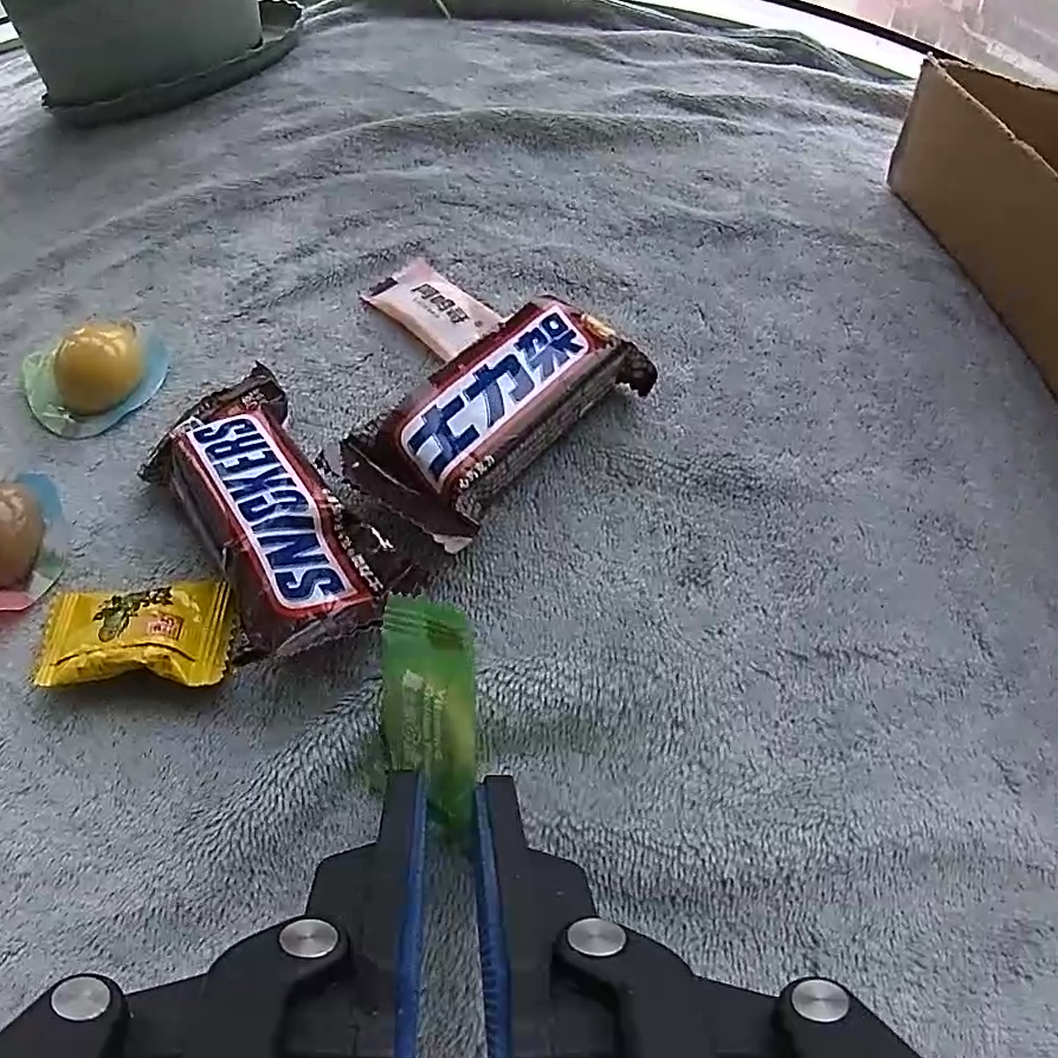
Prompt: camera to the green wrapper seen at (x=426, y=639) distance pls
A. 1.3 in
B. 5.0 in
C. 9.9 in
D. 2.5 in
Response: B

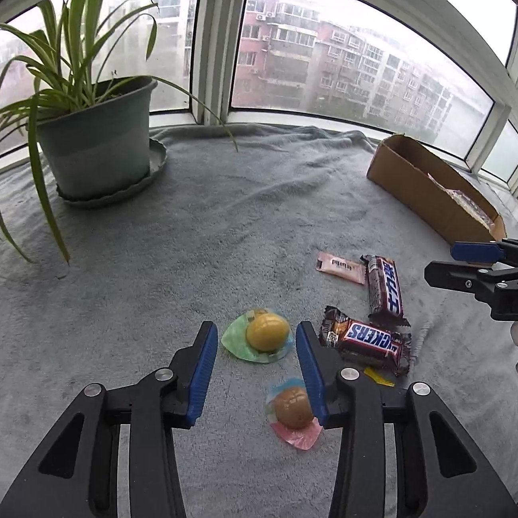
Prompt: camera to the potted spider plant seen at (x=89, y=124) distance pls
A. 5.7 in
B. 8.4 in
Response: A

